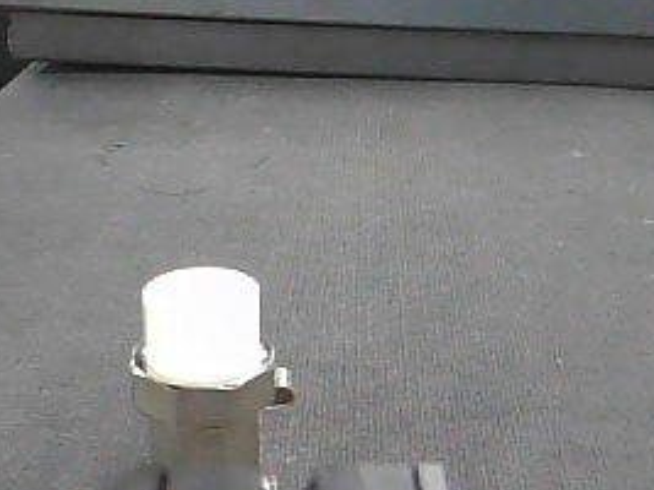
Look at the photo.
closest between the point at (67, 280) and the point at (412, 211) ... The point at (67, 280)
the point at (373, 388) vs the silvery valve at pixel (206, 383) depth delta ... 6.1 inches
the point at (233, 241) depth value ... 23.6 inches
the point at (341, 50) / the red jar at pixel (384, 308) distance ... No red jar in view
